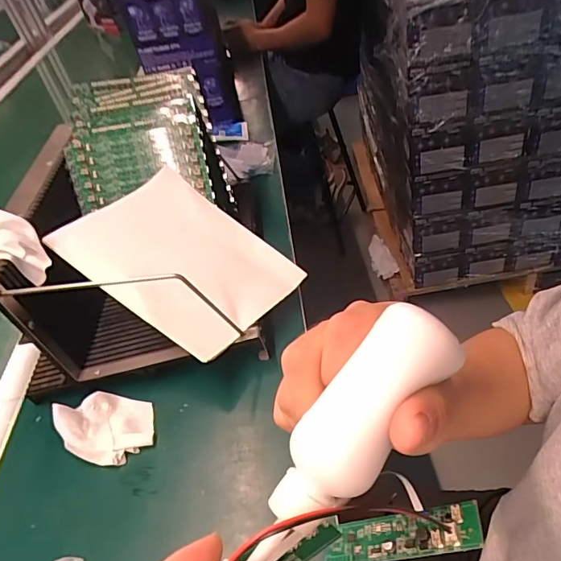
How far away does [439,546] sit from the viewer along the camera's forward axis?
0.190 metres

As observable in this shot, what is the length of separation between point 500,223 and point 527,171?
0.168 metres

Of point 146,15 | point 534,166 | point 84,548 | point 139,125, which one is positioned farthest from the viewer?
point 534,166

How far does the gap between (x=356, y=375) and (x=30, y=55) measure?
2.404m

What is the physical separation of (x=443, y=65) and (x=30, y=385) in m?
1.070

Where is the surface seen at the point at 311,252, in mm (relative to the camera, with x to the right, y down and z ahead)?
(129, -93, 1776)

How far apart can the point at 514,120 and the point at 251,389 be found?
1058mm

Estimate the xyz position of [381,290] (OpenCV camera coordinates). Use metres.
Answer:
(0.370, 0.043, 1.619)

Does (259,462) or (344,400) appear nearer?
(344,400)

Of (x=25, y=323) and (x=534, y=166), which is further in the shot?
(x=534, y=166)

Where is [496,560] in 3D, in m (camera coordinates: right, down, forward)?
(0.192, 0.250, 0.348)

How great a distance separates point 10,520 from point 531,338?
51.3cm

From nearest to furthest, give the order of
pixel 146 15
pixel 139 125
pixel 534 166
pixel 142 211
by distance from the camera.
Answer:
pixel 142 211 → pixel 139 125 → pixel 146 15 → pixel 534 166

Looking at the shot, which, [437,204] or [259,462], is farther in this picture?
[437,204]

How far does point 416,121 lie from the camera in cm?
117.3

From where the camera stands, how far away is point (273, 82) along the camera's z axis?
1.521m

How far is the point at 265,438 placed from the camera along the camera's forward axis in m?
0.471

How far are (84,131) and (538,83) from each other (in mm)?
1042

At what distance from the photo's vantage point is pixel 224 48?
1585 millimetres

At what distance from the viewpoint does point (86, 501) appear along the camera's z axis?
45.8cm

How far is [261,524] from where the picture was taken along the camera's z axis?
401 millimetres

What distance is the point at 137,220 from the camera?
62.8 centimetres

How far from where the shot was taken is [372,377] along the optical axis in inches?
5.64
